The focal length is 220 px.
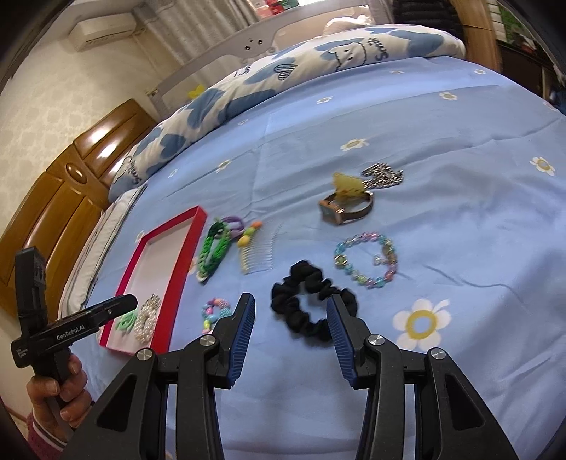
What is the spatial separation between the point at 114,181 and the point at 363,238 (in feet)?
4.16

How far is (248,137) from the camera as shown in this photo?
0.57 m

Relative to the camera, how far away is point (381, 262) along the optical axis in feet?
0.63

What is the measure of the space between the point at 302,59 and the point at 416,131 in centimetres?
67.8

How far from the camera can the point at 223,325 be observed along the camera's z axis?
0.09 meters

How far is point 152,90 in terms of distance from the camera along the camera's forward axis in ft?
4.03

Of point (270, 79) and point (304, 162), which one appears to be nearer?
point (304, 162)

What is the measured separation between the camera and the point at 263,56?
1097 mm

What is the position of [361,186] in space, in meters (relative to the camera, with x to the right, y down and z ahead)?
(0.090, -0.069, 0.250)

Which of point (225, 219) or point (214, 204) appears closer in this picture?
point (225, 219)

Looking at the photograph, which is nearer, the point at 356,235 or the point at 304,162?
the point at 356,235

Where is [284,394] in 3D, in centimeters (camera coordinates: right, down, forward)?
(-0.3, 12.5, 14.9)

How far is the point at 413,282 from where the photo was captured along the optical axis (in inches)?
6.45

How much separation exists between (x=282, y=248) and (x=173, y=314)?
0.587ft

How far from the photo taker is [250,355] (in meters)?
0.19

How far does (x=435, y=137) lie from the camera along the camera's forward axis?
0.851 feet

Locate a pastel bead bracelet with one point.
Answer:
[366,260]

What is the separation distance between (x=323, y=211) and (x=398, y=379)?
0.23 metres

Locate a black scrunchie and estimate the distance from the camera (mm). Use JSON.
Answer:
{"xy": [311, 306], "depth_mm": 196}
